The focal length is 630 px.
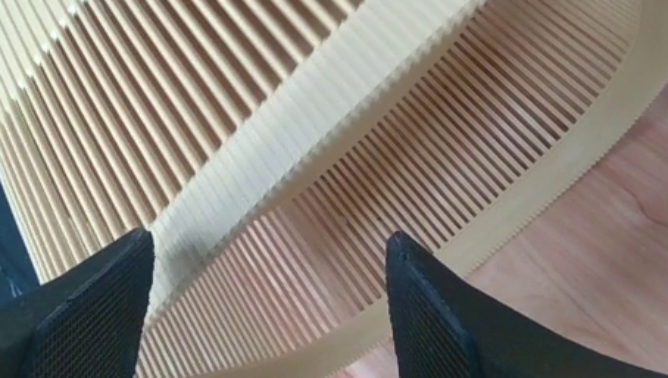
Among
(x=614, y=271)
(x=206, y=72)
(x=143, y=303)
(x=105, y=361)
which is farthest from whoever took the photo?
(x=614, y=271)

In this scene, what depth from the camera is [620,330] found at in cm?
33.3

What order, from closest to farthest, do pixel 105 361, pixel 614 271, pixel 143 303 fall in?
pixel 105 361 < pixel 143 303 < pixel 614 271

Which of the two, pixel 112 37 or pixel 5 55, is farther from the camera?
pixel 5 55

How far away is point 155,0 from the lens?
0.559 feet

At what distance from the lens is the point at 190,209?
5.78 inches

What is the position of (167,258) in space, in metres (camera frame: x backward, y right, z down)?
(-0.149, -0.040, 0.016)

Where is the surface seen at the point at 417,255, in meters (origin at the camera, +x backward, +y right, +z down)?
(-0.126, 0.016, 0.013)

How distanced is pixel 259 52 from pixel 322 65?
0.088ft

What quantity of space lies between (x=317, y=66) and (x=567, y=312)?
10.17 inches

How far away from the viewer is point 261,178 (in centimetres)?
13.9

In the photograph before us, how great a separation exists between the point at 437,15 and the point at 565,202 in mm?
245

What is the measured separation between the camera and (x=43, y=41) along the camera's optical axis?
195mm

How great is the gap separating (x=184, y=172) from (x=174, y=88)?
24 mm

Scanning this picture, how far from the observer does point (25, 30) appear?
7.96 inches

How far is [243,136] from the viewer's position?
0.466ft

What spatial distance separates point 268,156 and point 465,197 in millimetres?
154

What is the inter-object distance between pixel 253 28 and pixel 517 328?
0.099 metres

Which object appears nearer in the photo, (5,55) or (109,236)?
(109,236)

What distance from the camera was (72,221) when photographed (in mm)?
180

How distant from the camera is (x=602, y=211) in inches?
13.34

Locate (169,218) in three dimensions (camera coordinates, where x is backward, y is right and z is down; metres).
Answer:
(-0.150, -0.039, 0.007)

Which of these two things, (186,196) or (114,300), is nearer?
(114,300)
